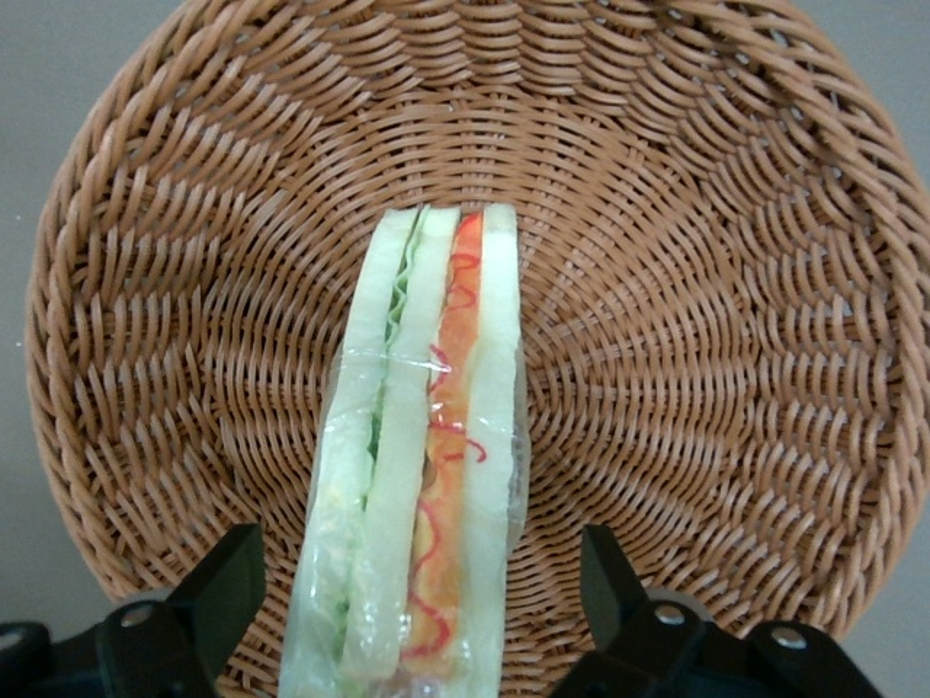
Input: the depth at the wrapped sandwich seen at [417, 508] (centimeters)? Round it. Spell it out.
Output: thirteen centimetres
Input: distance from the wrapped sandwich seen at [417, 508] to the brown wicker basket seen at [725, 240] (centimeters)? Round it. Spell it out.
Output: fifteen centimetres
